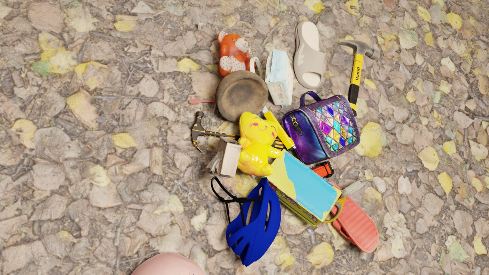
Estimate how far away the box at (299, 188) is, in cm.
105.0
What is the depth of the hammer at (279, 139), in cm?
108.2
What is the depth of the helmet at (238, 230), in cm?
95.6
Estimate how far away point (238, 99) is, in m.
1.025
